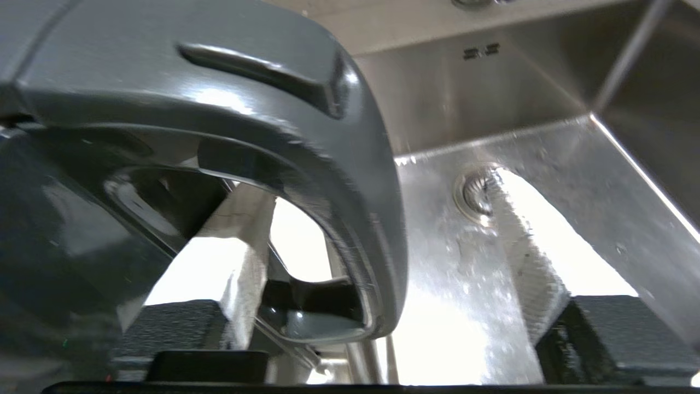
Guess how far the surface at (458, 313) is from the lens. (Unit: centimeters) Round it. 46 centimeters
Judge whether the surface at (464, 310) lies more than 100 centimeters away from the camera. No
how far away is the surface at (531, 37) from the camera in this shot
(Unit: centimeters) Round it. 46 centimeters
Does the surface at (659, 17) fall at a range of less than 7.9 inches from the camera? No
